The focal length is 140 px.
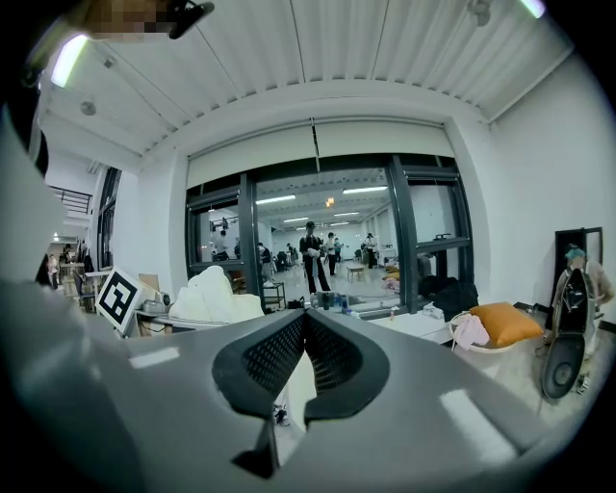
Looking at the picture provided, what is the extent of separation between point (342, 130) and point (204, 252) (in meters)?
2.32

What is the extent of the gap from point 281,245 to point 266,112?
423.8cm

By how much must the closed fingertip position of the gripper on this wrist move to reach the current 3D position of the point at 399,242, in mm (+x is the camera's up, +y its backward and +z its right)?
(51, -1337, 1032)

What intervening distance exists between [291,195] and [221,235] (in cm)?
226.0

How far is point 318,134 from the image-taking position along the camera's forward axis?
136.3cm

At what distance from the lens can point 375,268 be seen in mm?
4999

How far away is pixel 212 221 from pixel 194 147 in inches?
41.21

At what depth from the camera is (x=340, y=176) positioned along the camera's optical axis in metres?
3.46

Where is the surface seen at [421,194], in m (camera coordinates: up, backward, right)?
(0.578, -1.477, 1.406)

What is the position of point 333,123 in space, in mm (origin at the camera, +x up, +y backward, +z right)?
(1316, -1347, 298)

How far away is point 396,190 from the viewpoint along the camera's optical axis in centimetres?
139.4

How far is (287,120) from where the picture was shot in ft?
4.41

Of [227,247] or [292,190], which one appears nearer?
[227,247]

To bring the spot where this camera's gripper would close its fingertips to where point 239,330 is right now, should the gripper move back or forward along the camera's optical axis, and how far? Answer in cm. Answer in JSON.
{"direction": "back", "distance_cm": 3.8}

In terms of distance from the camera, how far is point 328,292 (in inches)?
70.27

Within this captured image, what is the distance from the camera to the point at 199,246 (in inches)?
69.12

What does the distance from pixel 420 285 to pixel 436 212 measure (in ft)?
3.12

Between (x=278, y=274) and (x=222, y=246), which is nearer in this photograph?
(x=222, y=246)

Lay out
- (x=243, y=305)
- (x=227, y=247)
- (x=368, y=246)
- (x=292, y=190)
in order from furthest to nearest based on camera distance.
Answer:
1. (x=368, y=246)
2. (x=292, y=190)
3. (x=227, y=247)
4. (x=243, y=305)

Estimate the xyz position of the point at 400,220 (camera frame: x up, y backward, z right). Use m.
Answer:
(0.234, -1.385, 1.001)

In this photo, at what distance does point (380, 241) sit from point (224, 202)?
5079mm

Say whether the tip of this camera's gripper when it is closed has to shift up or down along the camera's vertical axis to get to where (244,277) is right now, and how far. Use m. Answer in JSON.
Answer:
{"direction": "down", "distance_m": 0.325}

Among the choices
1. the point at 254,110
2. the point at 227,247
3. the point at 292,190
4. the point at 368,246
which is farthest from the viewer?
the point at 368,246

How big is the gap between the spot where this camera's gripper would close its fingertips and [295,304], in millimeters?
2560

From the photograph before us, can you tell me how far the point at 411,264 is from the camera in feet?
4.11

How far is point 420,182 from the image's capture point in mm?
1368

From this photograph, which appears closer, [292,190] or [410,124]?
[410,124]
